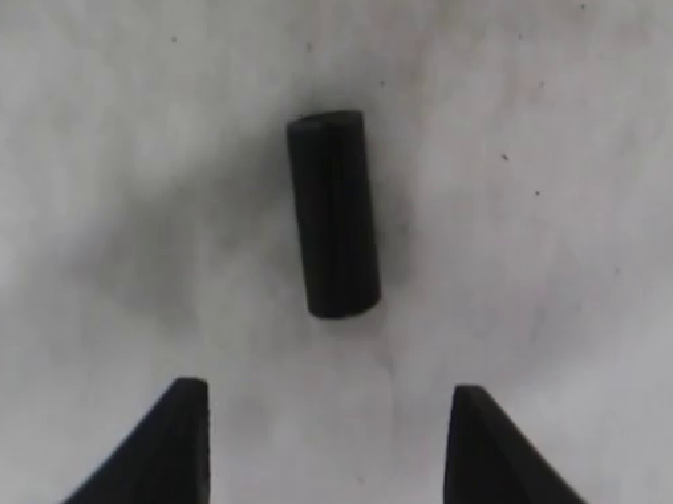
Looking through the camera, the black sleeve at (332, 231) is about 0.130m away.
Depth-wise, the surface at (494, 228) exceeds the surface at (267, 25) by 0.023m.
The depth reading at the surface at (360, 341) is 0.151m.
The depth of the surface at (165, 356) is 0.141m.
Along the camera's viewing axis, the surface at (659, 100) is 0.149m out.
